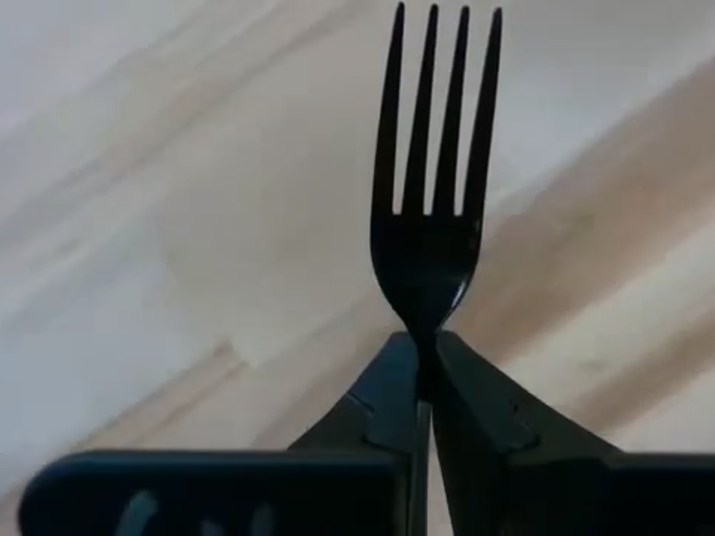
[request] For this image, determine the depth of the surface at (313, 212).
[reply] Approx. 13 cm
[request] distance camera the surface at (693, 173)
[reply] Approx. 14 cm
[request] Based on this photo, what's the distance between the black fork seen at (425, 262) and the surface at (103, 277)?
[reply] Approx. 9 cm
[request] How far does the black fork seen at (425, 262) lie from the point of view of this shot?
[reply] Approx. 10 cm
[request] Is distance camera to the surface at (712, 69) smaller than 7 cm?
[reply] No
[request] Give me the range from the camera to the surface at (148, 308).
[reply] Approx. 13 cm
[request] Find the depth of the surface at (103, 277).
[reply] Approx. 13 cm
